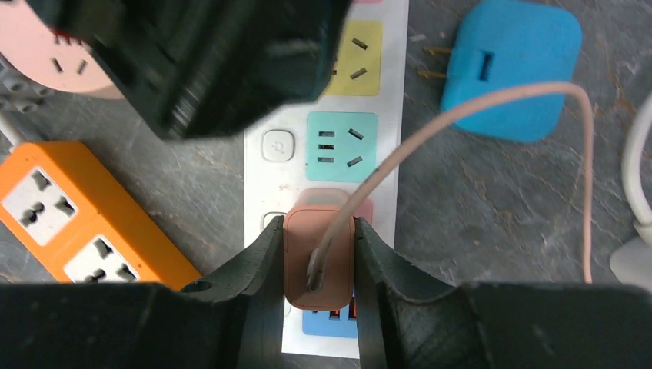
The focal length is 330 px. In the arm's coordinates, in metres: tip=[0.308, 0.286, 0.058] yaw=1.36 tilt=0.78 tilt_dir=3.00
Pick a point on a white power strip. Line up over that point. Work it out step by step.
White power strip: at (261, 184)
Where the gripper would land: (320, 222)
Error right in the image ≈ -0.031 m
Error up in the image ≈ 0.015 m
Image right, in the arm's axes = (cos(yaw), sin(yaw)) = (cos(1.36), sin(1.36)) = (0.209, 0.978)
Image up, in the arm's axes = (-sin(yaw), cos(yaw)) = (-0.978, 0.209)
Move = error right * image right + error up * image up = -0.031 * (0.209, 0.978) + 0.015 * (-0.978, 0.209) = (-0.021, -0.027) m
Target = tip + move = (0.308, 0.286) + (-0.021, -0.027) = (0.287, 0.259) m
Distance to move = sqrt((-0.021)^2 + (-0.027)^2) = 0.034 m
Lined up to begin with (within 0.02 m)? 0.034 >= 0.02, so no
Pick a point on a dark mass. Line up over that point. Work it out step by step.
Dark mass: at (200, 54)
Where the gripper would land: (320, 222)
Error right in the image ≈ -0.014 m
Error up in the image ≈ 0.050 m
Image right, in the arm's axes = (cos(yaw), sin(yaw)) = (cos(1.36), sin(1.36)) = (0.209, 0.978)
Image up, in the arm's axes = (-sin(yaw), cos(yaw)) = (-0.978, 0.209)
Move = error right * image right + error up * image up = -0.014 * (0.209, 0.978) + 0.050 * (-0.978, 0.209) = (-0.052, -0.003) m
Target = tip + move = (0.308, 0.286) + (-0.052, -0.003) = (0.256, 0.283) m
Distance to move = sqrt((-0.052)^2 + (-0.003)^2) = 0.052 m
Lined up to begin with (within 0.02 m)? 0.052 >= 0.02, so no
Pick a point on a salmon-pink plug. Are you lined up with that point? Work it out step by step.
Salmon-pink plug: at (302, 265)
Where the gripper would land: (320, 222)
Error right in the image ≈ -0.005 m
Error up in the image ≈ -0.011 m
Image right, in the arm's axes = (cos(yaw), sin(yaw)) = (cos(1.36), sin(1.36)) = (0.209, 0.978)
Image up, in the arm's axes = (-sin(yaw), cos(yaw)) = (-0.978, 0.209)
Move = error right * image right + error up * image up = -0.005 * (0.209, 0.978) + (-0.011) * (-0.978, 0.209) = (0.010, -0.007) m
Target = tip + move = (0.308, 0.286) + (0.010, -0.007) = (0.318, 0.279) m
Distance to move = sqrt(0.010^2 + (-0.007)^2) = 0.012 m
Lined up (within 0.02 m)? 0.012 < 0.02, so yes
